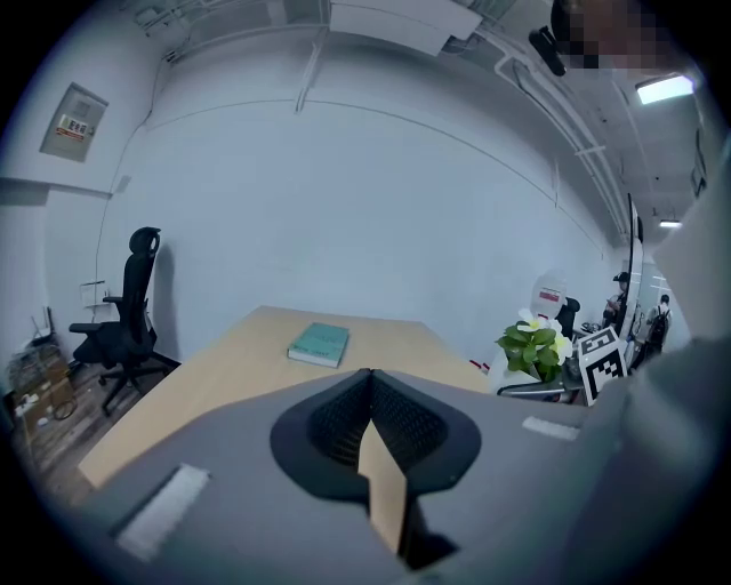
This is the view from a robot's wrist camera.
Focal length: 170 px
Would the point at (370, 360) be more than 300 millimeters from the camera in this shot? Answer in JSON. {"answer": true}
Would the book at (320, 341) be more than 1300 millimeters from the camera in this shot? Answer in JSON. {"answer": false}
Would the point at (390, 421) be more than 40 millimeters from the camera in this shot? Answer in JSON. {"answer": true}
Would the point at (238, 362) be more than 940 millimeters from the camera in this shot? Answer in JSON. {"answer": false}
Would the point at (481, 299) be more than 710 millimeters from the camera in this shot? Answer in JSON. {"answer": true}
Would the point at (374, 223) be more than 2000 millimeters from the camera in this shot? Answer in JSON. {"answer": false}
